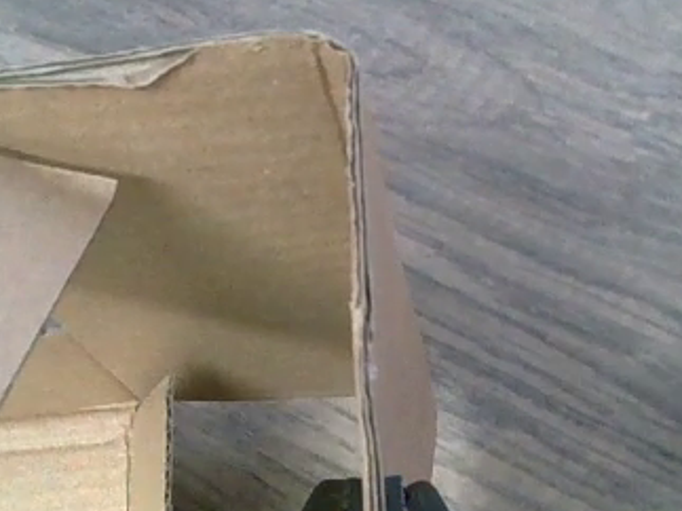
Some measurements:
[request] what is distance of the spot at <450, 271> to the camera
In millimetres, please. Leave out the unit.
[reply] 199
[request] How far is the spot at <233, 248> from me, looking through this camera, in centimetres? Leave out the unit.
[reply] 11.6
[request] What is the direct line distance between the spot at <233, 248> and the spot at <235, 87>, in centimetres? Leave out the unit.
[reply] 3.2
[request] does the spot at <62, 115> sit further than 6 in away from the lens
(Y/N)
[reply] N.
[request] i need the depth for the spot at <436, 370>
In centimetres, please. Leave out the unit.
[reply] 18.6
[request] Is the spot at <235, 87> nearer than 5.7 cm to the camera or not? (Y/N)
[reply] N.
